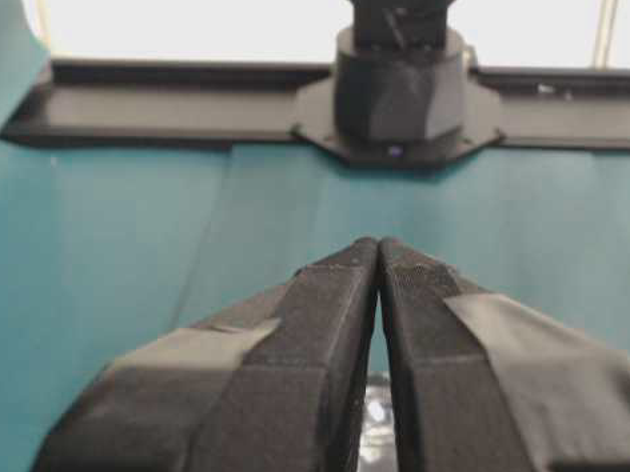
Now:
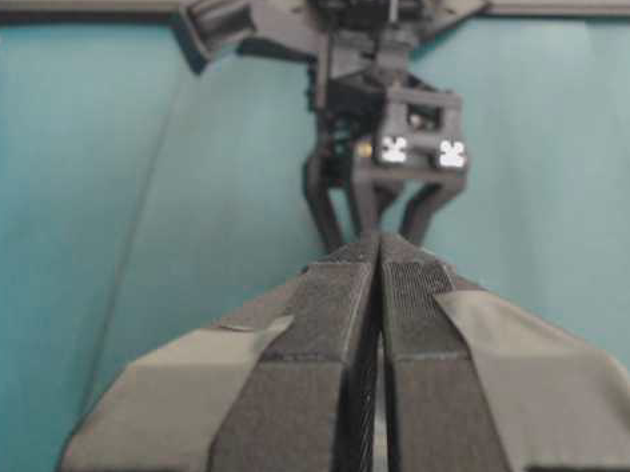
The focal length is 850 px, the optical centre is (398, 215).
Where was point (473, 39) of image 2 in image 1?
[488, 165]
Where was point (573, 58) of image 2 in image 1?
[580, 184]
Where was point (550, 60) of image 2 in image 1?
[559, 186]
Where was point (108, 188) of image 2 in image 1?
[150, 288]
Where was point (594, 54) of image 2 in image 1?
[600, 181]
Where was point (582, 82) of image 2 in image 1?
[589, 204]
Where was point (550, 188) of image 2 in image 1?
[560, 295]
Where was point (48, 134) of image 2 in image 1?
[97, 241]
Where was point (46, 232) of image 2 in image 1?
[91, 325]
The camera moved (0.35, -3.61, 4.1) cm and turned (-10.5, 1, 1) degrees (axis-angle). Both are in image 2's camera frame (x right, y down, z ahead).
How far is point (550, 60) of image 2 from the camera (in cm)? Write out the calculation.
Same point in image 1: (559, 186)
Lens distortion: small
Without the rotation = (559, 186) rotated by (10.5, -1, -1) degrees = (545, 25)
Shift in y = 25 - 60 = -35 px
Pixels from centre = 25 - 215 = -190 px
Depth = (focal length · move down - pixels from centre · move ahead) / shift = (850 · (-3.61) - (-190) · 4.1) / (-35) = (-3068.5 - (-779)) / (-35) = -2289.5 / (-35) = 65.4 cm
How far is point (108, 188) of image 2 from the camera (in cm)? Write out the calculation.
Same point in image 1: (150, 288)
Lens distortion: small
Without the rotation = (150, 288) rotated by (10.5, -1, -1) degrees = (134, 136)
Shift in y = 136 - 188 = -52 px
Pixels from centre = 136 - 215 = -79 px
Depth = (focal length · move down - pixels from centre · move ahead) / shift = (850 · (-3.61) - (-79) · 4.1) / (-52) = (-3068.5 - (-323.9)) / (-52) = -2744.6 / (-52) = 52.8 cm
